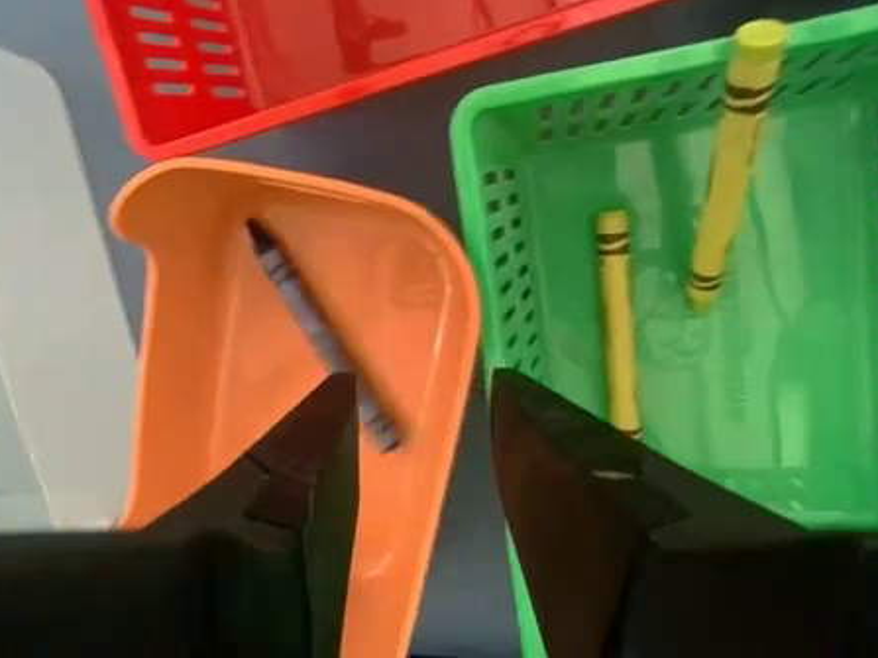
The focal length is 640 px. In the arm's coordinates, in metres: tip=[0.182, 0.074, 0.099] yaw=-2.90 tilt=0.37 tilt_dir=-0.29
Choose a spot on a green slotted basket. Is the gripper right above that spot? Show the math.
Green slotted basket: at (835, 185)
Spot straight below the gripper: (465, 349)
Error right in the image: about 0.090 m
Error up in the image: about 0.038 m
Image right, in the arm's axes = (cos(yaw), sin(yaw)) = (cos(-2.90), sin(-2.90)) = (-0.971, -0.239)
Image up, in the arm's axes = (-sin(yaw), cos(yaw)) = (0.239, -0.971)
Move = error right * image right + error up * image up = 0.090 * (-0.971, -0.239) + 0.038 * (0.239, -0.971) = (-0.078, -0.058) m
Goal = tip + move = (0.182, 0.074) + (-0.078, -0.058) = (0.104, 0.016) m
Distance to move = sqrt((-0.078)^2 + (-0.058)^2) = 0.097 m
Lined up (within 0.02 m)? 0.097 >= 0.02, so no
